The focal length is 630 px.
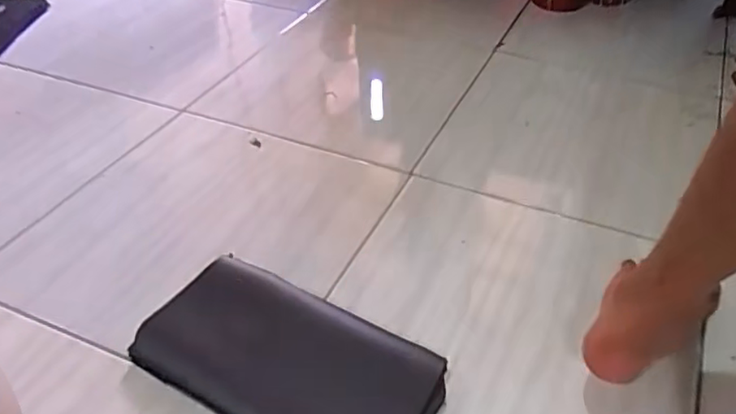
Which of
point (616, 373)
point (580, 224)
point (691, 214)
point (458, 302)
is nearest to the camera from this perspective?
point (691, 214)

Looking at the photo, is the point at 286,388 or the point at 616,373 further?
the point at 286,388

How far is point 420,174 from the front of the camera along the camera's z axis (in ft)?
3.01

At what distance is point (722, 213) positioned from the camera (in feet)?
1.39

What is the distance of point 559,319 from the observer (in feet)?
2.23

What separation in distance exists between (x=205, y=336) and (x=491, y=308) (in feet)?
1.01

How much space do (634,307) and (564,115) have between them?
484 millimetres

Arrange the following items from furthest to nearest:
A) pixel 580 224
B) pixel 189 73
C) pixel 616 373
pixel 189 73 → pixel 580 224 → pixel 616 373

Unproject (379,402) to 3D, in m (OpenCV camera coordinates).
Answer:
(0.013, 0.187, 0.623)

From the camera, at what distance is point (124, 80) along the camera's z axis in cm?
135.4

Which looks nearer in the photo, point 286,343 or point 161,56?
point 286,343

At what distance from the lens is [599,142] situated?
934 mm

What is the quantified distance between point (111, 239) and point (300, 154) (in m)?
0.28

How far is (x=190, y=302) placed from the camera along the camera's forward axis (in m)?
0.72

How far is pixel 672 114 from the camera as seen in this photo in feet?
3.67

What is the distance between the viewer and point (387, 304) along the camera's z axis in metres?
0.71

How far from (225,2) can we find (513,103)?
859 mm

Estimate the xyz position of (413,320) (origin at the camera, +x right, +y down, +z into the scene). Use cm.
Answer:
(5.1, 12.3, 69.9)

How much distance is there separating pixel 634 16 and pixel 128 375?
1.16m

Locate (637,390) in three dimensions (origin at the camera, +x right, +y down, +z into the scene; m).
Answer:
(0.267, 0.181, 0.618)

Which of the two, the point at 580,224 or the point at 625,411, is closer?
the point at 625,411

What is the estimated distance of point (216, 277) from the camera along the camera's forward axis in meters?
0.74

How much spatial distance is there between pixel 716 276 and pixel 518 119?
1.734 ft
